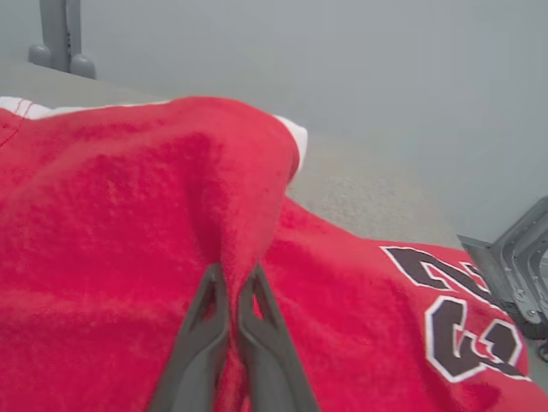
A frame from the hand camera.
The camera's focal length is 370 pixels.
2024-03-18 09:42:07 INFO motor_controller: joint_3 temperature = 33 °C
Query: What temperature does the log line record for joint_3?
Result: The log line records a temperature of 33 °C for joint_3.
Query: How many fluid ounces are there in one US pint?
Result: 16 US fluid ounces
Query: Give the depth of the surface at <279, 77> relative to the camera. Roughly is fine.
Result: around 66 cm
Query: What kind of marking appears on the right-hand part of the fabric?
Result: Dark characters with white outlines
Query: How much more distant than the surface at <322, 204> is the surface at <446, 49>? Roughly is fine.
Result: around 33 cm
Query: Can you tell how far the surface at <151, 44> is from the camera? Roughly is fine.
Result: around 62 cm
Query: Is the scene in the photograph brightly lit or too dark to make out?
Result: The scene is well lit, and its main contents are clearly visible.
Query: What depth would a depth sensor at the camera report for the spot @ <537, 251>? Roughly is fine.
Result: around 90 cm
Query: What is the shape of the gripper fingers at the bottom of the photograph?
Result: The gripper fingers are narrow and taper towards their tips.
